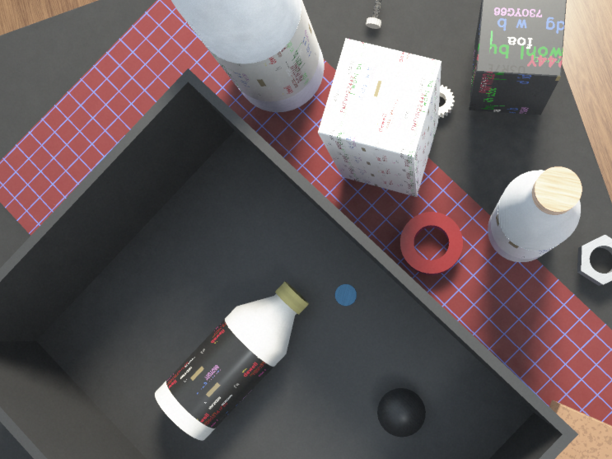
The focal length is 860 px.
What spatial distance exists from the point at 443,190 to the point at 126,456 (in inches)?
15.03

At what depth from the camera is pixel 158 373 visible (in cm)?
82.4

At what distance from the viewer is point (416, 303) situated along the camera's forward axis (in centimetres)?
79.8

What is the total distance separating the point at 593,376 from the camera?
77.2 cm

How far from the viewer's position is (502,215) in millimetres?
660

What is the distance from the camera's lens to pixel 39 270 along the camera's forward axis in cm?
72.5

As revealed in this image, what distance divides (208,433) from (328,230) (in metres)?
0.22

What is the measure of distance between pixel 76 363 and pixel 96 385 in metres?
0.03

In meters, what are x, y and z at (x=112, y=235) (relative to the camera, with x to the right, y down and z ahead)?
(-0.179, 0.005, 0.795)

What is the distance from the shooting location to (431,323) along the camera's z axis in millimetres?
794

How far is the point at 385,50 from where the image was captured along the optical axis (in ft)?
2.10

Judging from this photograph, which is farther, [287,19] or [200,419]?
[200,419]

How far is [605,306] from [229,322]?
0.34 meters

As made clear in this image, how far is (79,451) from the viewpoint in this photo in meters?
0.71

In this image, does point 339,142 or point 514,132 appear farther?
point 514,132

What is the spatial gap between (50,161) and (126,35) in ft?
0.49

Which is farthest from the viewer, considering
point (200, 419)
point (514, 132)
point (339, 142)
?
point (514, 132)

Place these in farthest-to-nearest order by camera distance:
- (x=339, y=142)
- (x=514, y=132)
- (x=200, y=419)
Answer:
(x=514, y=132) > (x=200, y=419) > (x=339, y=142)

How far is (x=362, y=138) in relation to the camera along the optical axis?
0.63m

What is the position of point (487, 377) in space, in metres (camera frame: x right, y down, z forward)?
(0.164, 0.135, 0.782)

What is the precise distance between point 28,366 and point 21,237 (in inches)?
5.84

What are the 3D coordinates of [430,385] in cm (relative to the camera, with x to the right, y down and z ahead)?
(11.4, 14.2, 78.8)
